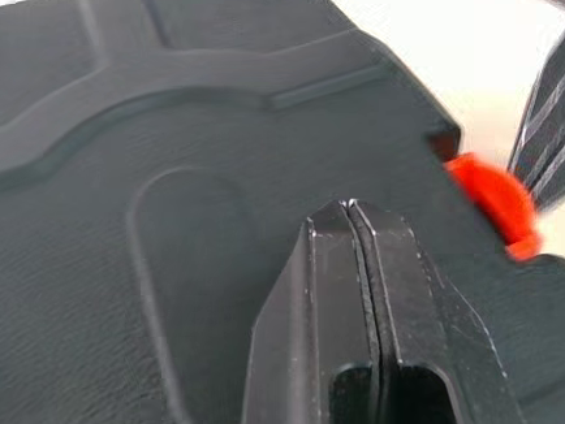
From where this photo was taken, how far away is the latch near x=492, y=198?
I'd estimate 114 millimeters.
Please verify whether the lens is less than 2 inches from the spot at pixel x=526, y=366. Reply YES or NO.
NO
